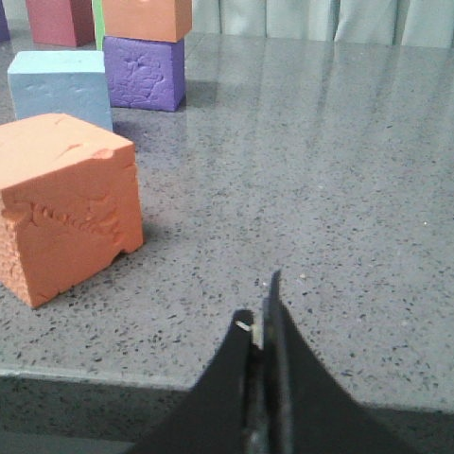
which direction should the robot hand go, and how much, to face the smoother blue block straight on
left by 5.1 in; up by 1.7 in
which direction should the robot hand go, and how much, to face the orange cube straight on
left by 3.4 in; up by 0.3 in
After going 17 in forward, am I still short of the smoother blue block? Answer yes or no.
no
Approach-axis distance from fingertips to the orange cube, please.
3.3 in
